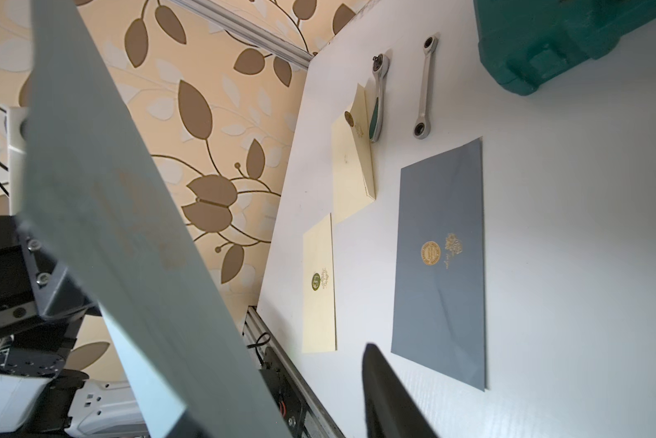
[request] How much up or down, in end-effector terms, separates the jaws' aim from the small steel ratchet spanner located at (421, 131)?
[reply] 0.6 cm up
[request] Question for the scene: gripper goes 40 cm ahead in its facing direction — is the dark grey paper envelope located at (438, 306) still beyond it? Yes or no?
[reply] No
[request] The small steel ratchet spanner located at (421, 131), relative to the gripper: left side or right side?
[reply] Right
[request] what is distance of the small steel ratchet spanner located at (421, 131) to the camera
[reply] ~36.2 cm
